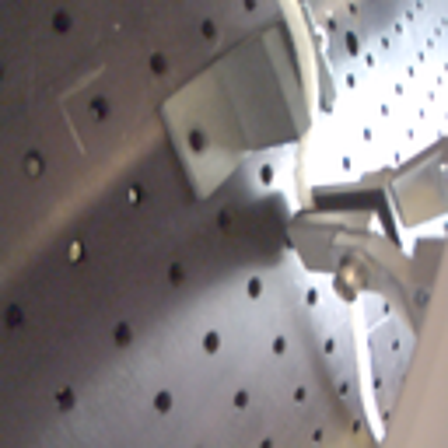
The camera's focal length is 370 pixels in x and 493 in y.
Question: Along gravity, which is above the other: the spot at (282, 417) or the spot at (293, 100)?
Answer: The spot at (293, 100).

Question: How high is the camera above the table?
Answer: Approx. 4.5 in.

